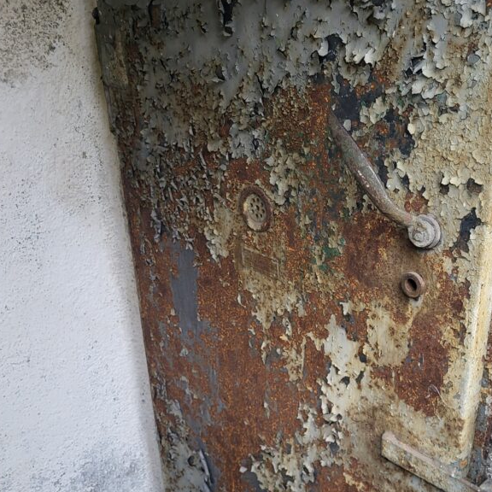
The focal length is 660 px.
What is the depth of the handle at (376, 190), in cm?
83.8
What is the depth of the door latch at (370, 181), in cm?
83.8
